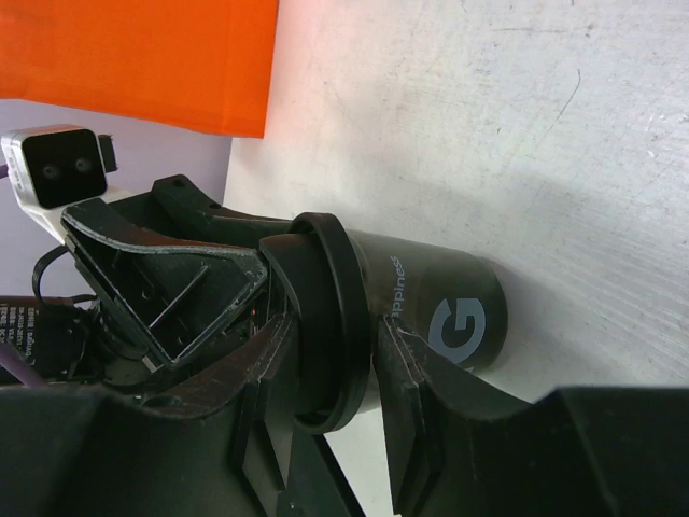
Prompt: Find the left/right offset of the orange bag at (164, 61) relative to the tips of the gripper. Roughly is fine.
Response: 19 centimetres left

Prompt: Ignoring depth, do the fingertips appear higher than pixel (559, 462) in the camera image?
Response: yes

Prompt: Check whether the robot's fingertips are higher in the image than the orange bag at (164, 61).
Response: no

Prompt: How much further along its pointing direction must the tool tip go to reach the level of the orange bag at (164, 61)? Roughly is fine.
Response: 37 centimetres

